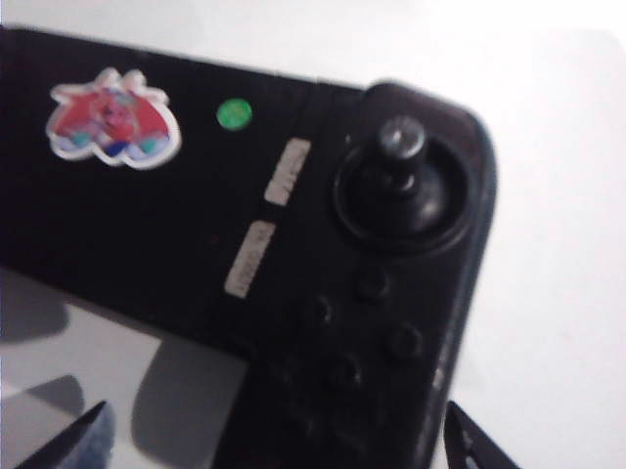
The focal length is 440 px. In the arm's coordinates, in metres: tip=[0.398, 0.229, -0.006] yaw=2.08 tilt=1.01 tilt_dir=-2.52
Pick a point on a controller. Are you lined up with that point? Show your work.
Controller: pixel (290, 224)
Spot straight below the gripper: (277, 406)
Gap right in the picture ≈ 0.003 m
Gap up in the picture ≈ 0.040 m
Picture right, in the arm's axes = (cos(yaw), sin(yaw)) = (cos(2.08), sin(2.08)) = (-0.487, 0.873)
Picture up, in the arm's axes = (-sin(yaw), cos(yaw)) = (-0.873, -0.487)
Move = gap right · picture right + gap up · picture up = 0.003 · (-0.487, 0.873) + 0.040 · (-0.873, -0.487) = (-0.036, -0.017) m
New position = tip + move = (0.398, 0.229) + (-0.036, -0.017) = (0.362, 0.212) m
Length of the move = √((-0.036)² + (-0.017)²) = 0.040 m
Lined up (within 0.02 m)? 0.040 ≥ 0.02, so no
